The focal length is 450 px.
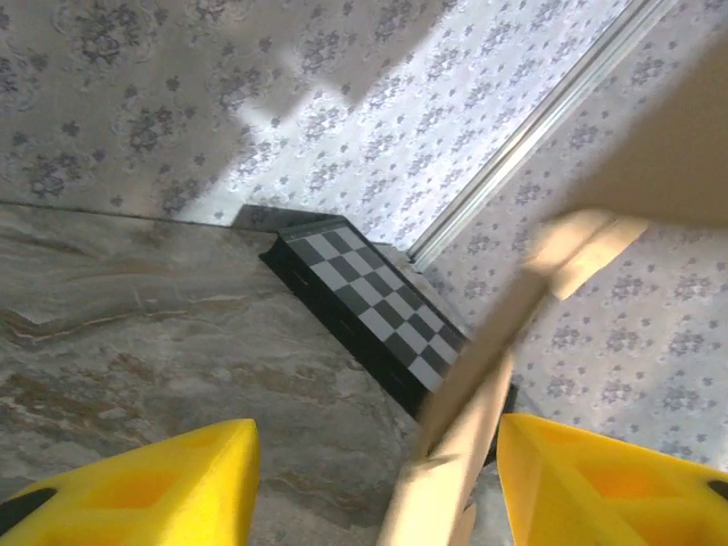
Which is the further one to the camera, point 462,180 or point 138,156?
point 462,180

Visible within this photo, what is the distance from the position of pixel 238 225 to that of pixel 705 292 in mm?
682

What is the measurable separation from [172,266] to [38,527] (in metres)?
0.40

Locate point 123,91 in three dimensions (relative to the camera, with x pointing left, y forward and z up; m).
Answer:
(0.196, 0.352, 0.145)

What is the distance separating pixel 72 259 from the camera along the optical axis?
36.1cm

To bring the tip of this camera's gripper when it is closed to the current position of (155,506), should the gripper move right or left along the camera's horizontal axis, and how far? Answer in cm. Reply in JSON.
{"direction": "left", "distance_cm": 3.0}

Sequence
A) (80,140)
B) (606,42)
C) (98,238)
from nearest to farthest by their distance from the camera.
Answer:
(80,140), (98,238), (606,42)

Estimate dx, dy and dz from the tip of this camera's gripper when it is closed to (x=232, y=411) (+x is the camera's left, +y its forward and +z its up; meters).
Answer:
(0.111, 0.263, -0.075)

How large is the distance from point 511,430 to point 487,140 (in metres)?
0.75

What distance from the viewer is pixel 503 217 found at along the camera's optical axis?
839 mm

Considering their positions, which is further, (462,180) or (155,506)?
(462,180)

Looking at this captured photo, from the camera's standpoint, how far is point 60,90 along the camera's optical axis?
32.4cm

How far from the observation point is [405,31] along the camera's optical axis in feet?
1.56

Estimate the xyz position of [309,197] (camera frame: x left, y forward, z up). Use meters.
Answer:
(0.079, 0.596, 0.102)

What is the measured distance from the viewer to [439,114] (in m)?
0.63

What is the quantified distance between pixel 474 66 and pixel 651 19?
1.145 ft

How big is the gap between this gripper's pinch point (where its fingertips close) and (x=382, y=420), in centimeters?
39.0

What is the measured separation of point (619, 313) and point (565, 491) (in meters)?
0.77

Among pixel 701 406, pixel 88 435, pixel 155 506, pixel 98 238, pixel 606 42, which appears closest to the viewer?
pixel 155 506

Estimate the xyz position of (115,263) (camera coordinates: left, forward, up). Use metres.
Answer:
(0.222, 0.388, 0.009)

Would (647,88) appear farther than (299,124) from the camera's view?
Yes

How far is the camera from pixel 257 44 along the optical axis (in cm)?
38.9

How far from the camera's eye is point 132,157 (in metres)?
0.40

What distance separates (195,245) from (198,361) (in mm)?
153

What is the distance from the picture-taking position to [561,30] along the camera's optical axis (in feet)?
2.11

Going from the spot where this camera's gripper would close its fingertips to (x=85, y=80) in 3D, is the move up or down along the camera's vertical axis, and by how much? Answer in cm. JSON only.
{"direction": "up", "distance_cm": 17.9}

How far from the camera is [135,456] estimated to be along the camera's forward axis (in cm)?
7.3
